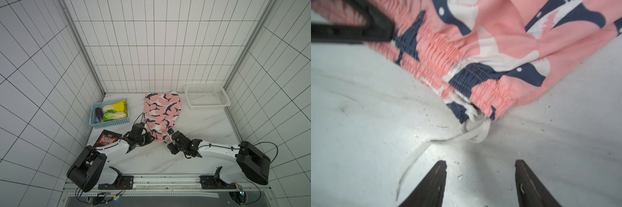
How far apart sideways are the gripper tips and the elastic waistband at (442,49), and in what direction? [cm]
left by 3.7 centimetres

How far apart sideways are the gripper tips and the white drawstring at (476,134), and in what direction? [cm]
left by 0.7 centimetres

How far ahead of the fingertips, along the gripper's axis, is the white drawstring at (476,134)? [cm]
3.6 centimetres

